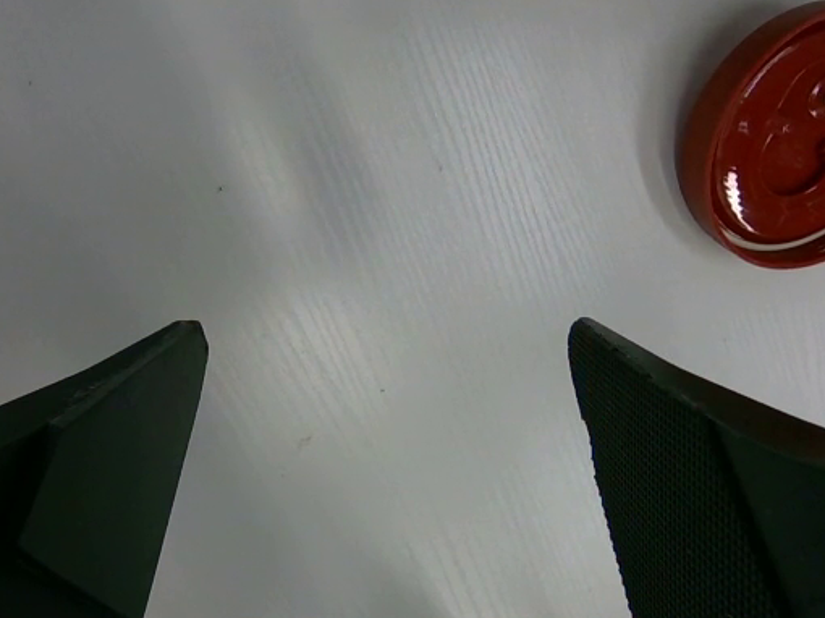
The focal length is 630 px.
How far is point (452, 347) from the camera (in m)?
0.27
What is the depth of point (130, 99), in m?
0.22
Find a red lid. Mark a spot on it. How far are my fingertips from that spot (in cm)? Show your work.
Where the fingertips would meet: at (381, 336), depth ≈ 14.9 cm
Red lid: at (783, 160), depth ≈ 28.1 cm
Forward = object depth − fingertip depth = 28.1 − 14.9 = 13.2 cm
Right of the fingertips ≈ 18.2 cm
Down from the fingertips ≈ -6.1 cm
Total distance = √(forward² + right² + down²) = √(13.2² + 18.2² + (-6.1)²) = 23.3 cm
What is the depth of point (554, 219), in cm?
27.2
